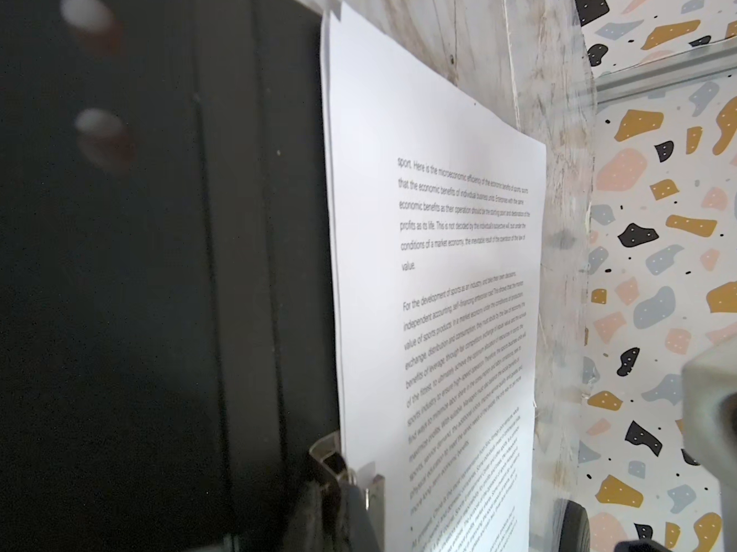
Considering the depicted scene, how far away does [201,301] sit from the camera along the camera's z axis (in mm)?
66

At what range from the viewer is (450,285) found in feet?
0.511

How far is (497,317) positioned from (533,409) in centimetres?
11.8

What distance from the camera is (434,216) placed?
0.473ft

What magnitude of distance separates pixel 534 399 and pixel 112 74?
320mm

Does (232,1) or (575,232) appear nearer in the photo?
(232,1)

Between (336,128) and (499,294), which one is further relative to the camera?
(499,294)

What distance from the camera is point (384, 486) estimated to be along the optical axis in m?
0.117

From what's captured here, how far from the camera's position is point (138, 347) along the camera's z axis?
2.24 inches

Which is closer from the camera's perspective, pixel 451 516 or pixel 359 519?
pixel 359 519

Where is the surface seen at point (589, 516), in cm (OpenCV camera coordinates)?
(33.2, 34.2, 57.3)

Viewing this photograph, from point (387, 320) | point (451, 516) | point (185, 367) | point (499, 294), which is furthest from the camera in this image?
point (499, 294)

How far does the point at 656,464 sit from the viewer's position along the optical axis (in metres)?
0.540

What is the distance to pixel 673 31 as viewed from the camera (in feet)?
1.637

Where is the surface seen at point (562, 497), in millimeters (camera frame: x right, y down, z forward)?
(225, 243, 442)

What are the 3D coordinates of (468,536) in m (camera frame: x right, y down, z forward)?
(0.049, 0.119, 0.179)

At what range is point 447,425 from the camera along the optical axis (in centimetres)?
15.6

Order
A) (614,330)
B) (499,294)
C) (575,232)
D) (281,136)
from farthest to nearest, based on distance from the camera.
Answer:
1. (614,330)
2. (575,232)
3. (499,294)
4. (281,136)

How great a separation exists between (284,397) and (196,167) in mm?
50

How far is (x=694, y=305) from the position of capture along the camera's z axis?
53.2 centimetres

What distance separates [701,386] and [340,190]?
0.098 m

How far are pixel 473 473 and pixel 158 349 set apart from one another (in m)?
0.172

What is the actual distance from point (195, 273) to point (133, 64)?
34 millimetres
